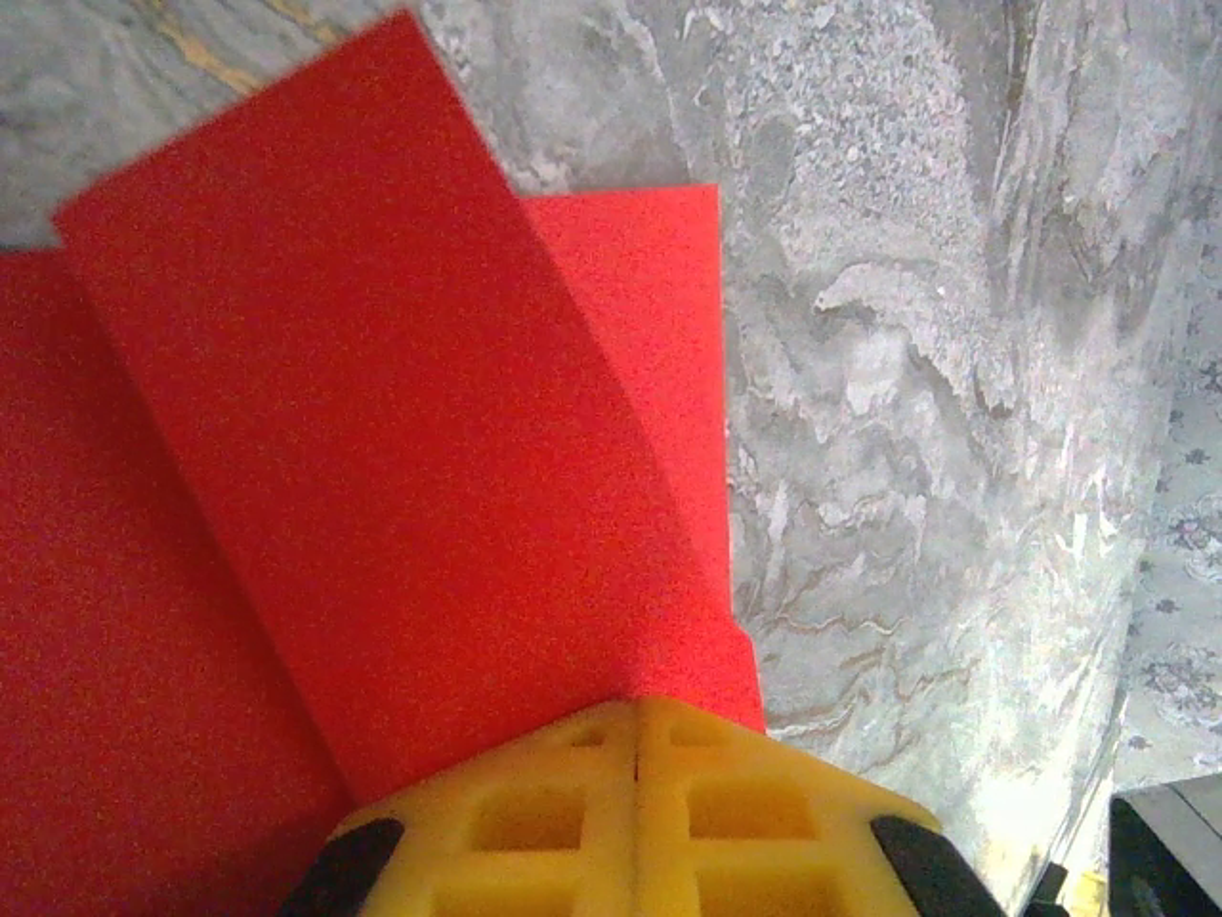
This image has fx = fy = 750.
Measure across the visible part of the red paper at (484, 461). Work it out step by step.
Physical size ≈ 6.8 cm
Endpoints: (284, 82), (609, 697)
Size in pixels = √((609 − 284)² + (697 − 82)²) = 696 px
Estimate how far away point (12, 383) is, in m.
0.048
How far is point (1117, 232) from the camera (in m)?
0.267
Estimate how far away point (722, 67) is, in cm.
8.9
